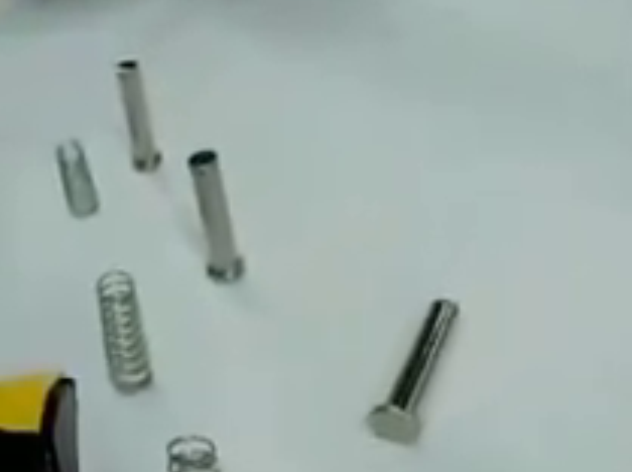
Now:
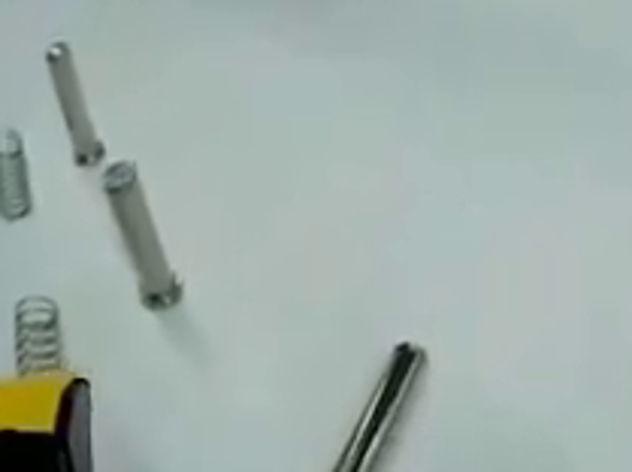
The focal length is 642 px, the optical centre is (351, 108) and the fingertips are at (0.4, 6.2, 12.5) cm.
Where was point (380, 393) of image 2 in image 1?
[421, 338]
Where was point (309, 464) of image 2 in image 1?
[366, 394]
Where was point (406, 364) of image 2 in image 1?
[442, 315]
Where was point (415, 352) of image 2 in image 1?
[449, 306]
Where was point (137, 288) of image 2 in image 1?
[203, 267]
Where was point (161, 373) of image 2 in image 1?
[230, 332]
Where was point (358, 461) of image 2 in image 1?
[410, 386]
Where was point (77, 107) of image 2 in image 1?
[141, 117]
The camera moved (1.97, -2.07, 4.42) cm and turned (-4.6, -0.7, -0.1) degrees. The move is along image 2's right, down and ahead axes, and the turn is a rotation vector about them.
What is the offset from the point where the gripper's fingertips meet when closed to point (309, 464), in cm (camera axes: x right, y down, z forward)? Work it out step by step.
Same point in image 1: (366, 394)
Lens distortion: too large to triangulate
Depth ≈ 16.3 cm
Right of the camera ≈ -1.2 cm
Down from the camera ≈ 10.2 cm
Offset = (right, down, depth) − fingertips = (-1.2, 10.2, 16.3) − (0.4, 6.2, 12.5) = (-1.6, 4.0, 3.8) cm
Would the fingertips close on that exact spot? no
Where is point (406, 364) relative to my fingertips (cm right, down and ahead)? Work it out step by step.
Same point in image 1: (442, 315)
Lens distortion: significant, but it mostly cancels in the depth
Without the rotation = (442, 315) rotated by (4.6, 0.7, 0.1) degrees = (448, 260)
Parallax in y = 260 − 364 = -104 px
Pixels from centre = 260 − 108 = 152 px
Depth = (focal length × move down − pixels from centre × move ahead) ÷ parallax = (642 × (-2.07) − 152 × 4.42) ÷ (-104) = (-1328.94 − 671.84) ÷ (-104) = -2000.78 ÷ (-104) = 19.2 cm
Right of the camera ≈ 1.8 cm
Down from the camera ≈ 8.1 cm
Offset = (right, down, depth) − fingertips = (1.8, 8.1, 19.2) − (0.4, 6.2, 12.5) = (1.4, 1.9, 6.7) cm
Would the fingertips close on that exact spot? no
